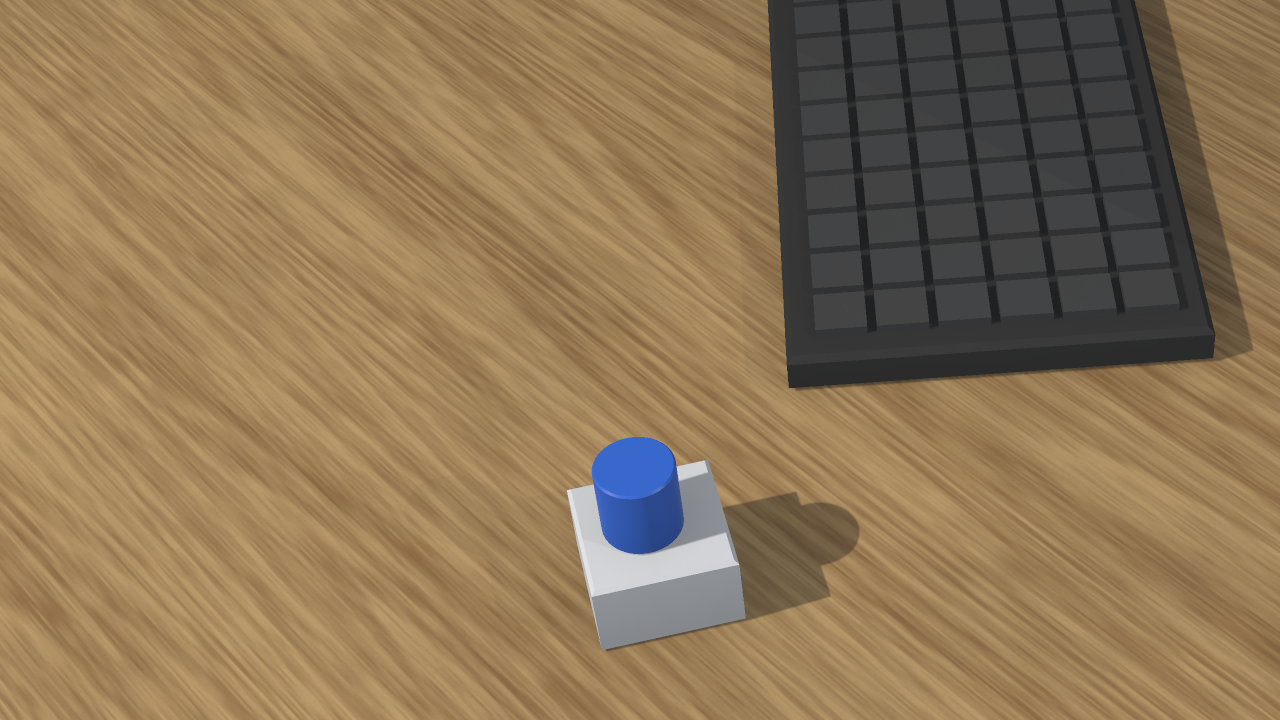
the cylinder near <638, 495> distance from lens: 639 millimetres
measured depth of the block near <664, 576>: 650 millimetres
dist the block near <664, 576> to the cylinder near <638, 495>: 26 millimetres
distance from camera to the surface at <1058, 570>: 669 millimetres
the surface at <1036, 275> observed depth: 734 millimetres
